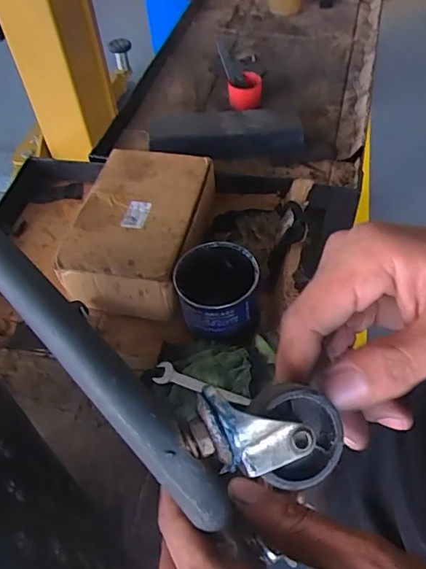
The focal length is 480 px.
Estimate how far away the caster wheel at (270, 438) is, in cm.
18.4
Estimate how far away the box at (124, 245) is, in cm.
69.0
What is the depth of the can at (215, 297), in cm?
59.6
